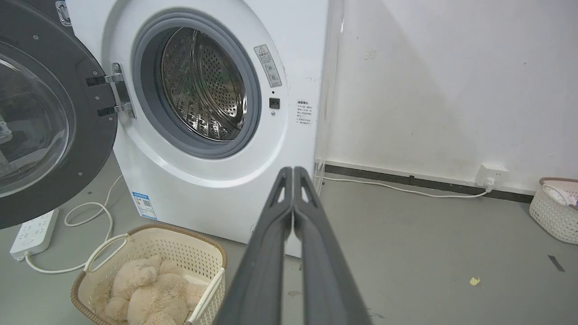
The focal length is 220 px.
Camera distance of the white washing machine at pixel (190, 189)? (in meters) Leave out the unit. 0.635
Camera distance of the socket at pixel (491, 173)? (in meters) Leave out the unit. 0.856
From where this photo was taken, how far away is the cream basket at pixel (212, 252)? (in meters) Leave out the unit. 0.553
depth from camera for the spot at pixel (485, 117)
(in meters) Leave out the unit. 0.805
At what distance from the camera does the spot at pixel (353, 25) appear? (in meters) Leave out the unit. 0.794
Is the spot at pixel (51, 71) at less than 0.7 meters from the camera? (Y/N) Y
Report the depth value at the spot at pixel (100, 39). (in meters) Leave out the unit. 0.491
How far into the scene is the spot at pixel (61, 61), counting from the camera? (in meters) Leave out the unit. 0.432
